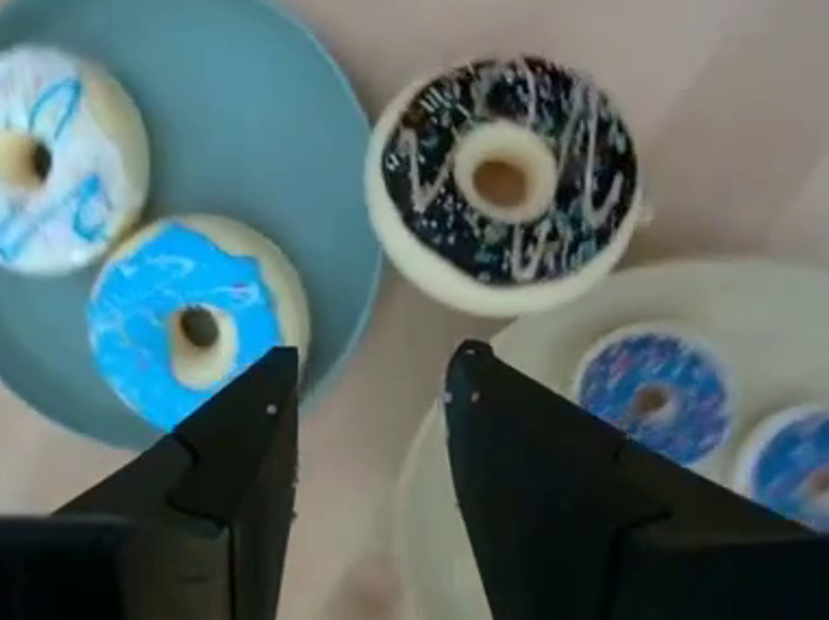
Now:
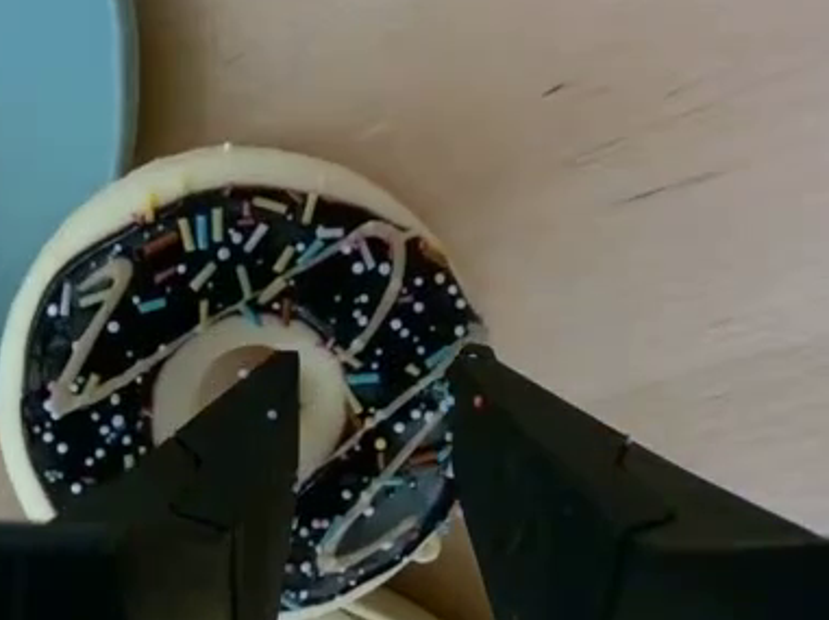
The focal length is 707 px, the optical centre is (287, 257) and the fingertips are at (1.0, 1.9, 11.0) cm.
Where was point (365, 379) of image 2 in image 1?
[546, 126]
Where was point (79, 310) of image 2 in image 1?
[403, 161]
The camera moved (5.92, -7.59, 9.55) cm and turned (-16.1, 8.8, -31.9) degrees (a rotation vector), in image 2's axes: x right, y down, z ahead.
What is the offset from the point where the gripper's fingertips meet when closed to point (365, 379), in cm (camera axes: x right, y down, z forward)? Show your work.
Match in image 1: (546, 126)
Lens distortion: small
Corrected for the turn = (546, 126) rotated by (16.1, -8.8, 31.9) degrees = (530, 63)
Parallax in y = 63 - 379 = -316 px
Pixels from centre = 63 - 257 = -194 px
Depth = (focal length × move down - pixels from centre × move ahead) / parallax = (707 × (-7.59) - (-194) × 9.55) / (-316) = (-5366.13 - (-1852.7)) / (-316) = -3513.43 / (-316) = 11.1 cm
Right of the camera = (x - centre x) × depth / focal length = (365 - 287) × 11.1 / 707 = 1.2 cm
Down from the camera = (y - centre y) × depth / focal length = (379 - 257) × 11.1 / 707 = 1.9 cm
From the fingertips = (right, down, depth) - fingertips = (1.2, 1.9, 11.1) - (1.0, 1.9, 11.0) = (0.2, 0.0, 0.1) cm
Between the fingers? yes
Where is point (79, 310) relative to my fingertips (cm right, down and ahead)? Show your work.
Match in image 1: (403, 161)
Lens distortion: small
Corrected for the turn = (403, 161) rotated by (16.1, -8.8, 31.9) degrees = (393, 12)
Parallax in x = 393 - 79 = 314 px
Pixels from centre = 393 - 287 = 106 px
Depth = (focal length × move right - pixels from centre × move ahead) / parallax = (707 × 5.92 - 106 × 9.55) / 314 = (4185.44 - 1012.3) / 314 = 3173.14 / 314 = 10.1 cm
Right of the camera = (x - centre x) × depth / focal length = (79 - 287) × 10.1 / 707 = -3.0 cm
Down from the camera = (y - centre y) × depth / focal length = (310 - 257) × 10.1 / 707 = 0.8 cm
From the fingertips = (right, down, depth) - fingertips = (-3.0, 0.8, 10.1) - (1.0, 1.9, 11.0) = (-4.0, -1.1, -0.9) cm
Between the fingers? maybe
